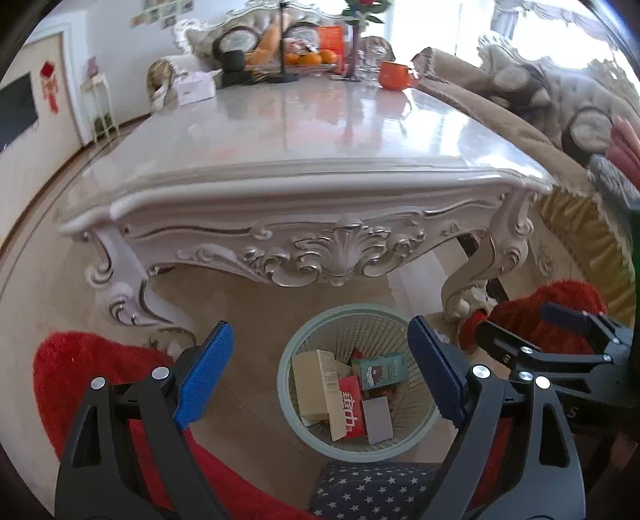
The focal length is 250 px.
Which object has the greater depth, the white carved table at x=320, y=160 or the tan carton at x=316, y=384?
The tan carton is further.

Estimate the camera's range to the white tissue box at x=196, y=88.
The camera is 42.5 centimetres from the white tissue box at x=196, y=88.

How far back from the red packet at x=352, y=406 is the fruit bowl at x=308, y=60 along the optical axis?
25.7 centimetres behind.

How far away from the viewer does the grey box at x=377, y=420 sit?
I'd estimate 31.1 centimetres.

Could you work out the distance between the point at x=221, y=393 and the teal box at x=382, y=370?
Close to 38.9 centimetres.

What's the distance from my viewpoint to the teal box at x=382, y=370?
The teal box at x=382, y=370 sits about 36.0 centimetres away.

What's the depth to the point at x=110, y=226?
Around 21.8 centimetres.

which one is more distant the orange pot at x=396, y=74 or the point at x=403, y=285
The point at x=403, y=285, it's more distant.

